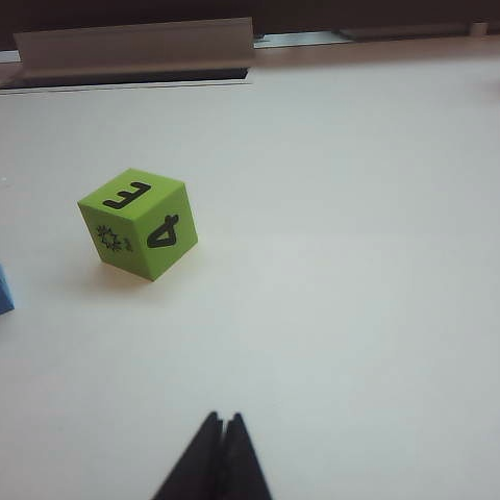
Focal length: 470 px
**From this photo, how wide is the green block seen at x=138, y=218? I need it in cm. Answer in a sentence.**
Measured across, the green block seen at x=138, y=218 comes to 7.4cm.

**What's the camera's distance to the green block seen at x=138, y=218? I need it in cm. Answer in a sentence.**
The camera is separated from the green block seen at x=138, y=218 by 29.0cm.

